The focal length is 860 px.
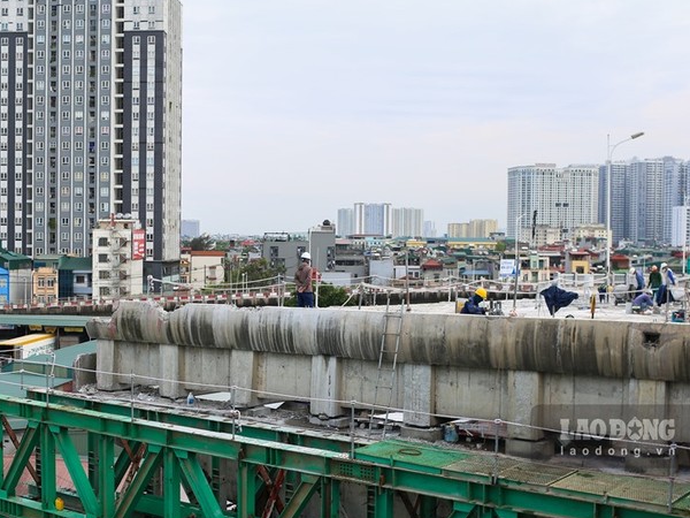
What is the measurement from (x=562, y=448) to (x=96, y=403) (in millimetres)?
6858

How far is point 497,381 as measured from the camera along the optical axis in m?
11.0

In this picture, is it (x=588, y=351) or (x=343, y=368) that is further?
(x=343, y=368)

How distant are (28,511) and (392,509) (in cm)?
610

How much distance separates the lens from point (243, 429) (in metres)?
11.6

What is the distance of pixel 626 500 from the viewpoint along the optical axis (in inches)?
331

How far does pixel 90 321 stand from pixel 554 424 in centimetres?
811

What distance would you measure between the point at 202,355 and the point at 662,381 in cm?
682

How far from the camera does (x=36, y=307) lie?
75.9m

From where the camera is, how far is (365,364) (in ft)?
39.3

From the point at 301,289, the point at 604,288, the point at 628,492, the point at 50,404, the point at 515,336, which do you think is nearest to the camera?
the point at 628,492

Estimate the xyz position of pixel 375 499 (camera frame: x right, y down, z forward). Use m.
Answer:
(0.34, 2.73, 9.86)

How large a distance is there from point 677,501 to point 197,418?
616cm

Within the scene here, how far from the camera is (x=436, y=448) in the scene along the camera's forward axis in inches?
414

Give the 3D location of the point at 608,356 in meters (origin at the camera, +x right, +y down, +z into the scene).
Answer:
(3.05, 1.12, 10.13)

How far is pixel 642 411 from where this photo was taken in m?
10.1

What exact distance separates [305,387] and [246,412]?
1.03 meters

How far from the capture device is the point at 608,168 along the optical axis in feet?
91.3

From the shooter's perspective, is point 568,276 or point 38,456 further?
point 568,276

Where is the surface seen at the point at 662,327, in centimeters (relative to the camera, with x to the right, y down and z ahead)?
(364, 78, 1006)

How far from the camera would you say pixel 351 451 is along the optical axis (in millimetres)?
9947

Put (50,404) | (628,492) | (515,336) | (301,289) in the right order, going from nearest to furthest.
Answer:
(628,492)
(515,336)
(50,404)
(301,289)

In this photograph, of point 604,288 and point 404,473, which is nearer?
point 404,473
